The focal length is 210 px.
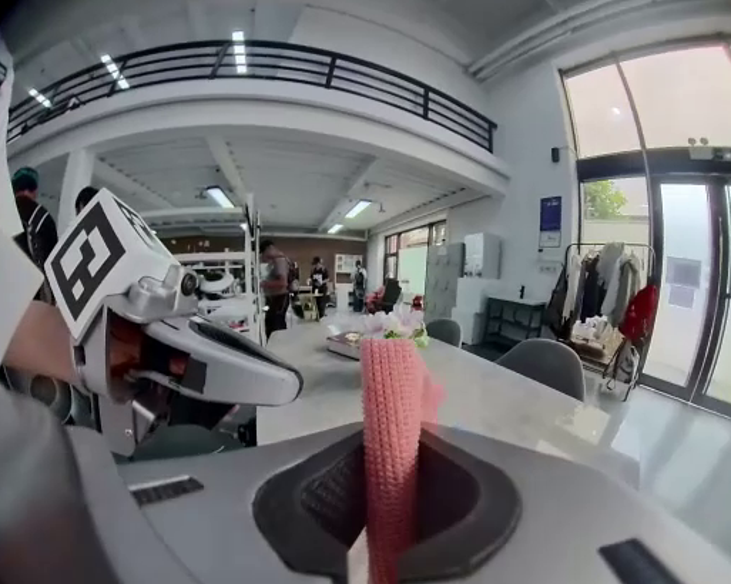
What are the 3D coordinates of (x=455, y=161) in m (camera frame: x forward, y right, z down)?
(2.443, 1.107, -1.722)

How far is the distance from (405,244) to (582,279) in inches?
147.24

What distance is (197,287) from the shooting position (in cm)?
194.3

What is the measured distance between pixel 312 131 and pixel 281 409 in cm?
230.9

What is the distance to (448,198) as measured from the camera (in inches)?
152.25

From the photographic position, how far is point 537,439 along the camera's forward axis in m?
0.253

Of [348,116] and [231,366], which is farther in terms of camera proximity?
[348,116]

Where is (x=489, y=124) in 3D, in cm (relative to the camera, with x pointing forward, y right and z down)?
(281.0, 196.6, -290.4)

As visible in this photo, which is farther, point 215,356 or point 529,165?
point 529,165

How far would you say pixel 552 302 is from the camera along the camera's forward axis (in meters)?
2.078

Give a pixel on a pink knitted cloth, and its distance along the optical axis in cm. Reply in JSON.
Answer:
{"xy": [393, 420], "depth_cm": 6.8}

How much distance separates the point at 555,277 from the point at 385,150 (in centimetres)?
258.3

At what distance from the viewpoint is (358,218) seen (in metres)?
4.966

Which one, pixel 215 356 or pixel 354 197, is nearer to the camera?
pixel 215 356

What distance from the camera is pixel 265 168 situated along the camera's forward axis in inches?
124.93

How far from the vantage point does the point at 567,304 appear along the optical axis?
1809 millimetres

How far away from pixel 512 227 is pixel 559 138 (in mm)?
1475

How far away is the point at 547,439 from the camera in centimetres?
24.7
